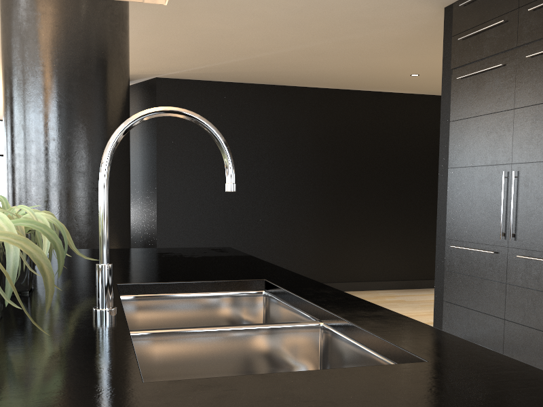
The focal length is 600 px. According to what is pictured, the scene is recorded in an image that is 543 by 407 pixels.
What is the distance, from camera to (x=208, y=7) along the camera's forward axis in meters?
4.69

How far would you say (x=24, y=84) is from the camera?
3.42 meters

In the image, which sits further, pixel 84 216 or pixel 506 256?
pixel 506 256

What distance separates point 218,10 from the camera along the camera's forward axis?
4.75m

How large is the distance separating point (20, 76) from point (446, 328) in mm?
3363

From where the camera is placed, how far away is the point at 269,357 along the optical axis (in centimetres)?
127

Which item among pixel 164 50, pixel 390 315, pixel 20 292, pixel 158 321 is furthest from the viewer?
pixel 164 50

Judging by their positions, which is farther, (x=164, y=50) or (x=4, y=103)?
(x=164, y=50)

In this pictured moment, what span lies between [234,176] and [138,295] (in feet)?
1.88

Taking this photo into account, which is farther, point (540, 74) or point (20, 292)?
point (540, 74)

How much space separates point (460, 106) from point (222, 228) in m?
4.00

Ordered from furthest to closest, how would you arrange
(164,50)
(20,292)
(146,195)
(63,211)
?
1. (146,195)
2. (164,50)
3. (63,211)
4. (20,292)

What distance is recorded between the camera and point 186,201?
756cm

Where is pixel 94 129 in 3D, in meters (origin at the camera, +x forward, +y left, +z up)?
(3.62, 1.07, 0.44)

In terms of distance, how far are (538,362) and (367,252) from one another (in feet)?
15.6

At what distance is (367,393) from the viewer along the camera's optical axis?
0.74m

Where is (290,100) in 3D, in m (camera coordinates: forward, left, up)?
(7.93, -0.25, 1.34)

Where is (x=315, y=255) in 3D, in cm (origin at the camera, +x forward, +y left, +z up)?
(807, -59, -70)

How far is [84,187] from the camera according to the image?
357 cm

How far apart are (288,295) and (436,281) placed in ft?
11.1

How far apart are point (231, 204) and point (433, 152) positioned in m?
3.00

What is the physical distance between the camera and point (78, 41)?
354cm

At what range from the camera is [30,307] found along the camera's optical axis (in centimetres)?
126
